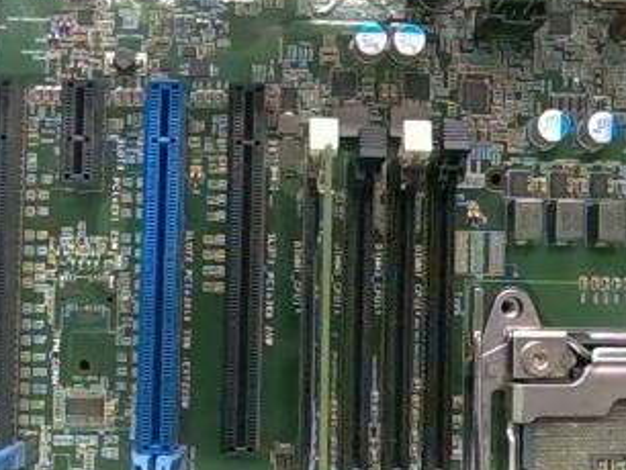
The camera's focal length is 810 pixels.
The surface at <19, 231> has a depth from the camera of 20.0 centimetres.
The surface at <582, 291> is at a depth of 20.6 centimetres.
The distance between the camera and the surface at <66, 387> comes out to 19.8 centimetres.
